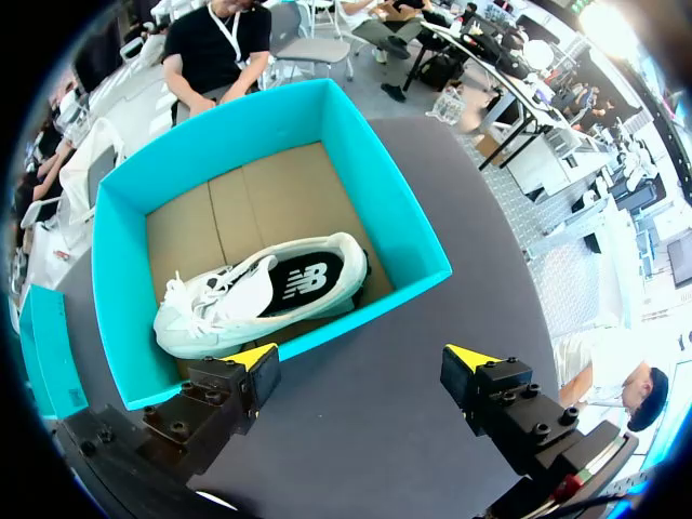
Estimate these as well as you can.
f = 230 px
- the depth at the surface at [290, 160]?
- 33.7 centimetres.
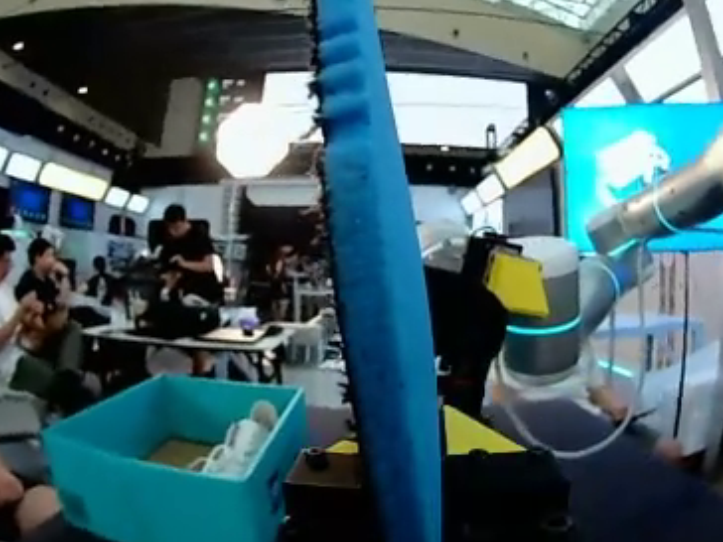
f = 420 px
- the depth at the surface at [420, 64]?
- 587.5 centimetres.
